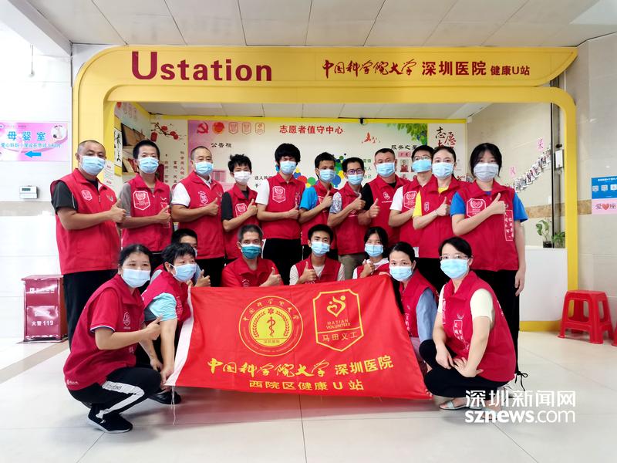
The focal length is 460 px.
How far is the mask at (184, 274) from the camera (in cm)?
284.0
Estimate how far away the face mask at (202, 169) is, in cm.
348.0
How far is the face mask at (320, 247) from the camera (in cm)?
350.0
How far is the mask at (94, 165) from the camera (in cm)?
320.0
